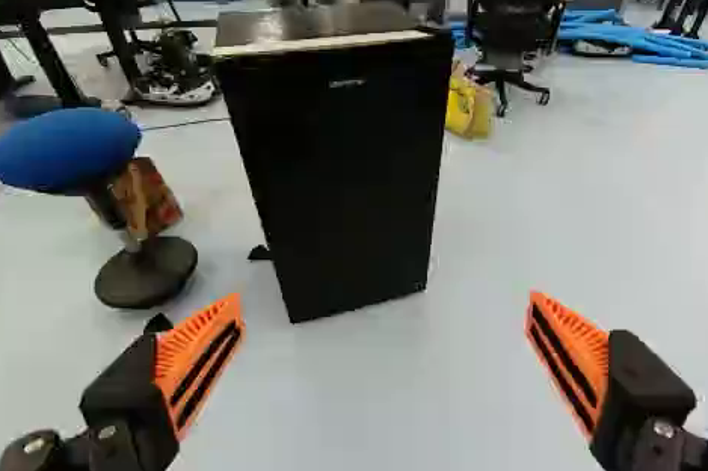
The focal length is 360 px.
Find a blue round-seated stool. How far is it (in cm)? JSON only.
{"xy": [70, 151], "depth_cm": 80.9}
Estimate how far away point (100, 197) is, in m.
0.946
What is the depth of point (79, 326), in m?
1.106
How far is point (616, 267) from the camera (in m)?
1.269
